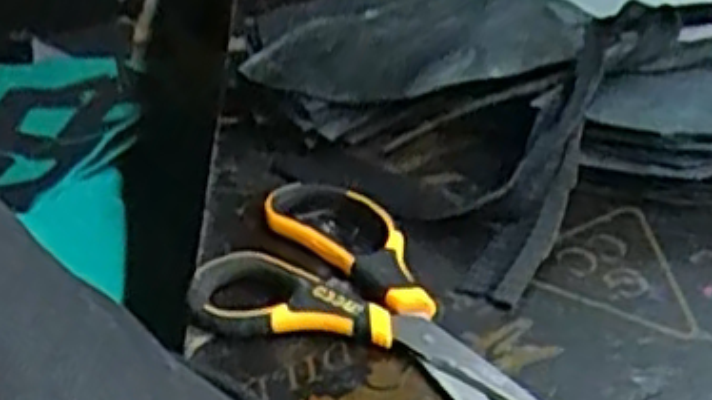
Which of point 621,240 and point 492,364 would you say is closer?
point 492,364

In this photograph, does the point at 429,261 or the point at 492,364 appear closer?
the point at 492,364

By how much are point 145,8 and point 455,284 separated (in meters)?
0.930

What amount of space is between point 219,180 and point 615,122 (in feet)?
0.681

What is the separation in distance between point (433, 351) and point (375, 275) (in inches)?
2.27

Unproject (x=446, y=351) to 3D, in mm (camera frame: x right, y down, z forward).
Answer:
(37, 62, 443)

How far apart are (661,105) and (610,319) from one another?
119mm

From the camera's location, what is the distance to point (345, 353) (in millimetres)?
456

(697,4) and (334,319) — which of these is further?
(697,4)

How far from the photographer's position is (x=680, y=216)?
515 millimetres

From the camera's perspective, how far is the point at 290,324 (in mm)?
465

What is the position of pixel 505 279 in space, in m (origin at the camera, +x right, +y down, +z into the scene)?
(0.067, 0.036, 0.486)

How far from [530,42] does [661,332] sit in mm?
211

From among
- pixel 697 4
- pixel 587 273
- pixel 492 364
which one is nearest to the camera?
pixel 492 364

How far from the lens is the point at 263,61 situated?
60.0cm

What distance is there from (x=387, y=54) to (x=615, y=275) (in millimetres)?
195

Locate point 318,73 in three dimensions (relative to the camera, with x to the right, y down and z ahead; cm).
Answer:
(-2.0, -6.9, 59.5)

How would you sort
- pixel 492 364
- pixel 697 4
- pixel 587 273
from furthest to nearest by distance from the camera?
pixel 697 4
pixel 587 273
pixel 492 364

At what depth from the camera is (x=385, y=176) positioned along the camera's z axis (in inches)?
22.19

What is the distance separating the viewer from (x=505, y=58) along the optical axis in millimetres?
592

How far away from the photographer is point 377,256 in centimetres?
50.1

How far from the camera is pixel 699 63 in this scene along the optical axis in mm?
524

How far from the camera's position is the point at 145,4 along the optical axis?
1323 mm
